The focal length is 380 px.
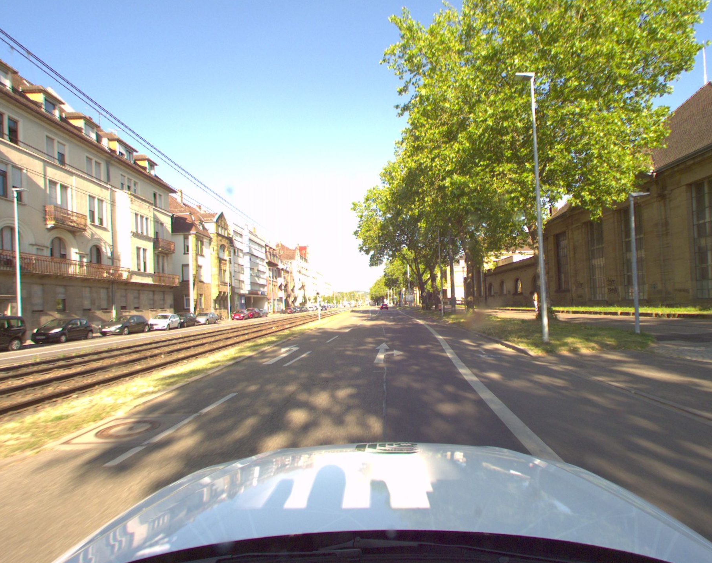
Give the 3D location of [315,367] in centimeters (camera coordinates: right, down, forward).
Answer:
(-101, 218, 977)

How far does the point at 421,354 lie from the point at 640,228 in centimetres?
2093

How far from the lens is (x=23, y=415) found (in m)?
6.57

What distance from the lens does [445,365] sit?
958cm

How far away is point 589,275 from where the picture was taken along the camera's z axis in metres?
29.3

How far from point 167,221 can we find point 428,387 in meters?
46.1

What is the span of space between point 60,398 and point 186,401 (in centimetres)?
277

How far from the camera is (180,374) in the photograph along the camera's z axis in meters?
9.01

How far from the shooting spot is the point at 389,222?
42.4m

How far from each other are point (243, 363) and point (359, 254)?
133ft

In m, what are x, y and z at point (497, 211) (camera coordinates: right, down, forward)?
(5.96, -2.86, 15.66)

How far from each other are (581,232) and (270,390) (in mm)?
30760

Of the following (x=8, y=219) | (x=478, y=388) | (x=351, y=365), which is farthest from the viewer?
(x=8, y=219)

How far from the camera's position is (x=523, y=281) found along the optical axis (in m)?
42.7

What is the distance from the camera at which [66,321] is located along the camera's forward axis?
83.6 ft

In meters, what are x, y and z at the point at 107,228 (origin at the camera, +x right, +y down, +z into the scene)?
(-21.80, -4.53, 35.62)

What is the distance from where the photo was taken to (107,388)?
8563 mm

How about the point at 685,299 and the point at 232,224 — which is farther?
the point at 232,224

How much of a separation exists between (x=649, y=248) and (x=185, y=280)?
50345 mm

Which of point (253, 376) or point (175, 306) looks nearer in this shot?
point (253, 376)

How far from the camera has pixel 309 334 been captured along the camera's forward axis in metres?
21.7

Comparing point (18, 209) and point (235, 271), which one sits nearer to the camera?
point (18, 209)

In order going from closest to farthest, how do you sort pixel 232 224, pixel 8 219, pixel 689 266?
pixel 689 266
pixel 8 219
pixel 232 224
